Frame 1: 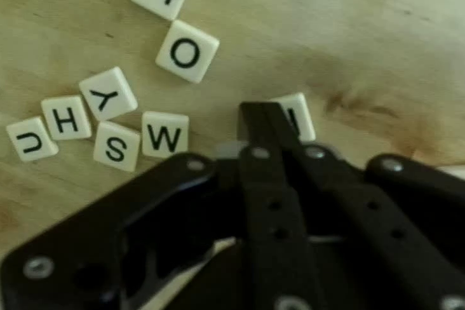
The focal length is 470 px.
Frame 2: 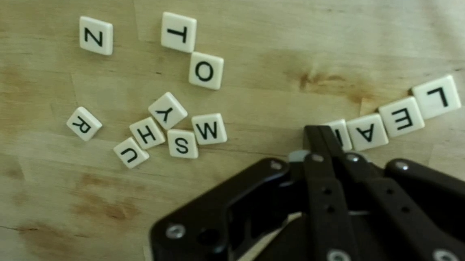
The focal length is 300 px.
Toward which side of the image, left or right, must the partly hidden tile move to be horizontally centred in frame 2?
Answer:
left
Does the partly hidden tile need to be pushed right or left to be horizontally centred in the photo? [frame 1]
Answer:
right
